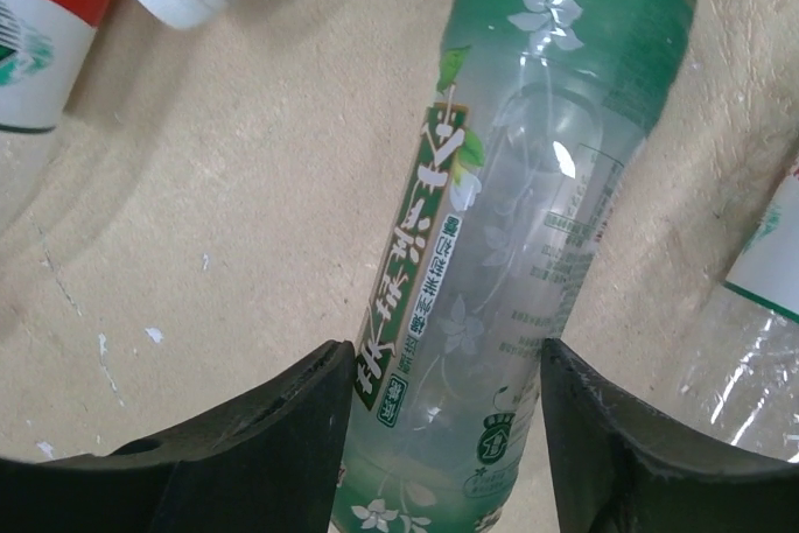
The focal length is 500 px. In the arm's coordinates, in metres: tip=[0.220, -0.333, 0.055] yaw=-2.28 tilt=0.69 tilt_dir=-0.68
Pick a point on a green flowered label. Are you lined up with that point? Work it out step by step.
Green flowered label: at (507, 250)
Spot straight below the gripper: (447, 348)
Error right in the picture ≈ 0.015 m
Error up in the picture ≈ 0.031 m
Picture right, in the arm's axes = (cos(yaw), sin(yaw)) = (cos(-2.28), sin(-2.28)) = (-0.651, -0.759)
Picture up, in the arm's axes = (-sin(yaw), cos(yaw)) = (0.759, -0.651)
Move = error right × picture right + error up × picture up = 0.015 × (-0.651, -0.759) + 0.031 × (0.759, -0.651) = (0.014, -0.032) m
Goal = tip + move = (0.220, -0.333) + (0.014, -0.032) = (0.234, -0.365) m
Length of the move = √(0.014² + (-0.032)²) = 0.035 m
Lined up (within 0.02 m)? 0.035 ≥ 0.02, so no
